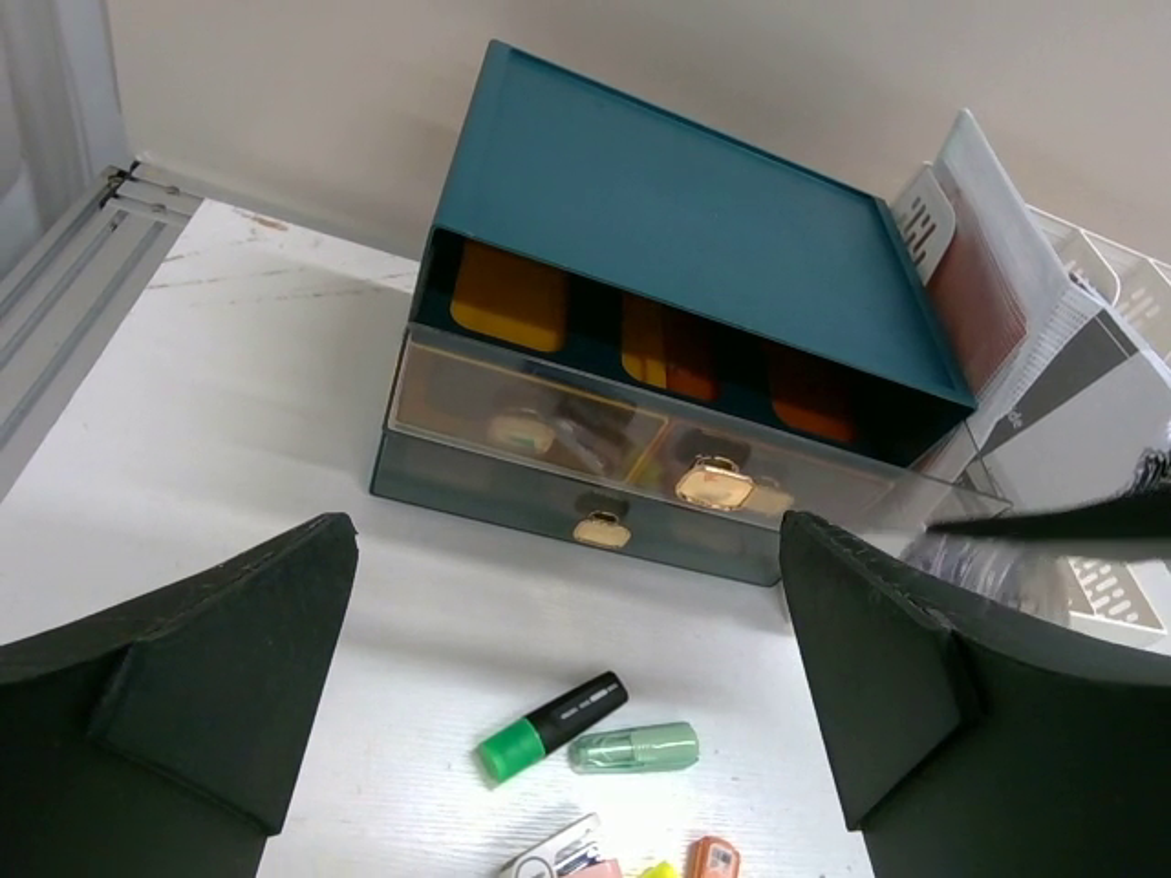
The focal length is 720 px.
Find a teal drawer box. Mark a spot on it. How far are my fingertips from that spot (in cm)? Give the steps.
Where the fingertips would meet: at (562, 527), depth ≈ 14.9 cm
Teal drawer box: at (782, 330), depth ≈ 39.1 cm
Forward = object depth - fingertip depth = 39.1 - 14.9 = 24.2 cm
Right of the fingertips ≈ 11.0 cm
Down from the fingertips ≈ -8.1 cm
Straight-line distance = sqrt(forward^2 + right^2 + down^2) = sqrt(24.2^2 + 11.0^2 + (-8.1)^2) = 27.8 cm
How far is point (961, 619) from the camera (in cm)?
8.6
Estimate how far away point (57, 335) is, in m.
0.501
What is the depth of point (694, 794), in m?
0.455
